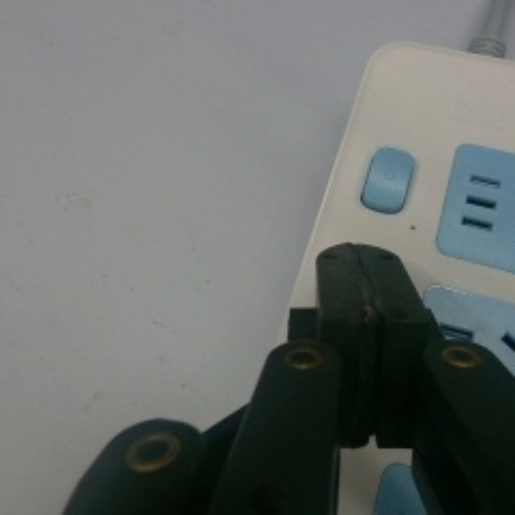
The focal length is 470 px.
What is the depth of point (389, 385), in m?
0.074
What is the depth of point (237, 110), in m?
0.173
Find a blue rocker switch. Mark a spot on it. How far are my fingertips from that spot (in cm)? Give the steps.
Where the fingertips would meet: pixel (349, 284), depth ~ 11.2 cm
Blue rocker switch: pixel (387, 179), depth ~ 12.3 cm
Ahead = object depth - fingertip depth = 12.3 - 11.2 = 1.1 cm
Right of the fingertips ~ 1.1 cm
Down from the fingertips ~ -2.7 cm
Total distance = sqrt(ahead**2 + right**2 + down**2) = sqrt(1.1**2 + 1.1**2 + (-2.7)**2) = 3.1 cm
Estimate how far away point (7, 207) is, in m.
0.164
